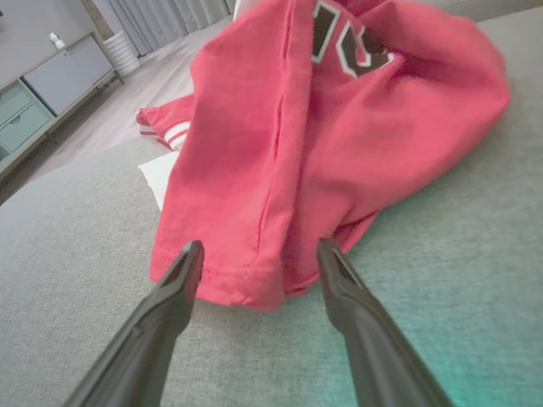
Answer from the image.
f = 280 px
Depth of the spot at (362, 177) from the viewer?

Roughly 11.8 centimetres.

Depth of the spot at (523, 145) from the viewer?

Roughly 13.6 centimetres.

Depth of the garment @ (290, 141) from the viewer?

Roughly 11.8 centimetres.

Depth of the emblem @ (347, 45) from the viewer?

Roughly 16.6 centimetres.

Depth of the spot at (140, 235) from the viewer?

Roughly 19.3 centimetres.

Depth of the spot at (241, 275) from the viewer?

Roughly 10.1 centimetres.

